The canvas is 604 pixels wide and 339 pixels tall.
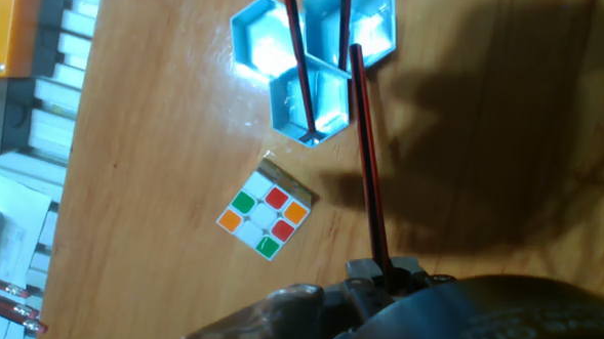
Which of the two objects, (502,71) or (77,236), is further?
(77,236)

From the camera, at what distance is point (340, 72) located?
0.29 meters

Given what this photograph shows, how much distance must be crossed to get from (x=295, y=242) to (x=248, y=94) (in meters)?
0.14

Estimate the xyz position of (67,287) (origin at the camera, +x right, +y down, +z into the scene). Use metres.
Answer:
(-0.226, 0.113, 0.449)

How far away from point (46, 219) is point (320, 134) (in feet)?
0.90

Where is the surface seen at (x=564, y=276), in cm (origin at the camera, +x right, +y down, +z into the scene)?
(24.1, 9.8, 42.9)

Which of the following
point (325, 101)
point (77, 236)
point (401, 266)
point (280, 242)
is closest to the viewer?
point (401, 266)

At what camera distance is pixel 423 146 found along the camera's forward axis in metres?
0.41

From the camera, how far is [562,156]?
40.7 cm

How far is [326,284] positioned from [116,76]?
268 mm

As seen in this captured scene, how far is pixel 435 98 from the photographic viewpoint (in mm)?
401

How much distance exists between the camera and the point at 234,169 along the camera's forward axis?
0.42 meters

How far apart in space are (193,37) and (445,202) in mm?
265

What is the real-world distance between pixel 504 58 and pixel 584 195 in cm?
14.2

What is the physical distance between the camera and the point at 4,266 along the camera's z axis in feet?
1.47

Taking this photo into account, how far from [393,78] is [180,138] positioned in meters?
0.20

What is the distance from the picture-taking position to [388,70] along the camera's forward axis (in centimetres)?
39.8

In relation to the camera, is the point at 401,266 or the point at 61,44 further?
the point at 61,44

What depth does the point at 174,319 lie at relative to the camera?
0.45m

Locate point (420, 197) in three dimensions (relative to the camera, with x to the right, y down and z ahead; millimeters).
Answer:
(107, 25, 419)

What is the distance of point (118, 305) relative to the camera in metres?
0.45

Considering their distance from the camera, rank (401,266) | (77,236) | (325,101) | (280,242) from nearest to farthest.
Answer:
(401,266)
(280,242)
(325,101)
(77,236)
